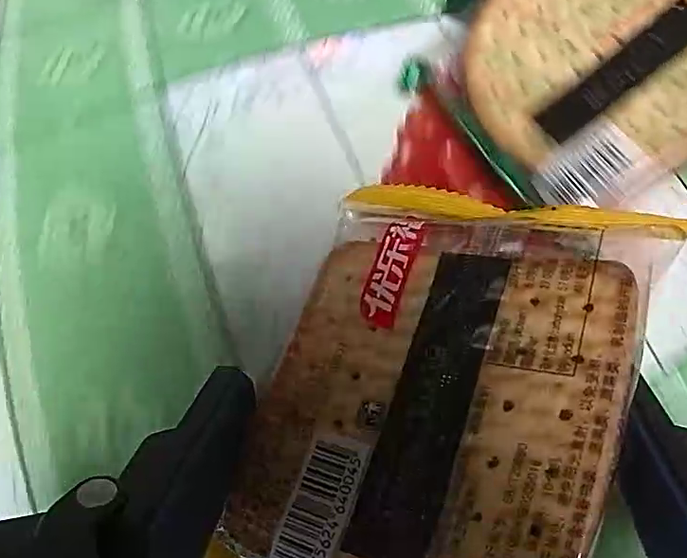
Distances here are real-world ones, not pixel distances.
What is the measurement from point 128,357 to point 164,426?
20 mm

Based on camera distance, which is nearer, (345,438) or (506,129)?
(345,438)

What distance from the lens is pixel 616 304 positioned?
0.09 meters

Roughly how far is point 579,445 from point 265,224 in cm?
9.7

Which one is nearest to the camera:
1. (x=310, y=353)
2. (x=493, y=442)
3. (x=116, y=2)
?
(x=493, y=442)

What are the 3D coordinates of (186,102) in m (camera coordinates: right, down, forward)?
(-0.049, -0.052, 0.169)

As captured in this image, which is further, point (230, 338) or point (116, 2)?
point (116, 2)

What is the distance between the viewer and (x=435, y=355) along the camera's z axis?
0.10m

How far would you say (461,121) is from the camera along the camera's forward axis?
0.16m

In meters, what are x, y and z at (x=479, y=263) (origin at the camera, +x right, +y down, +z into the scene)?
(0.025, -0.003, 0.107)

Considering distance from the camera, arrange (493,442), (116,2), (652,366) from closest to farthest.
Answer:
(493,442) → (652,366) → (116,2)

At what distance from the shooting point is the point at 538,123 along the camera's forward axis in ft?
0.46

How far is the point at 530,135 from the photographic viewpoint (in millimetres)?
140

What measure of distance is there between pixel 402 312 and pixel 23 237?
112mm

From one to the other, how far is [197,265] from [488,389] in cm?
8.3

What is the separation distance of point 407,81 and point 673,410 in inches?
4.85

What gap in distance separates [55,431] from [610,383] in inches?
4.82

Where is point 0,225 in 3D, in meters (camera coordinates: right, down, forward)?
(-0.102, -0.013, 0.151)

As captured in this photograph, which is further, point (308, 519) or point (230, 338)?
point (230, 338)

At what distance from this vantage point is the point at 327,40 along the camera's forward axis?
0.593 feet

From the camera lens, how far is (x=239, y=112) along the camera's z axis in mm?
167

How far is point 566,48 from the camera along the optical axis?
14.0 centimetres

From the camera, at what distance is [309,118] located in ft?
0.55
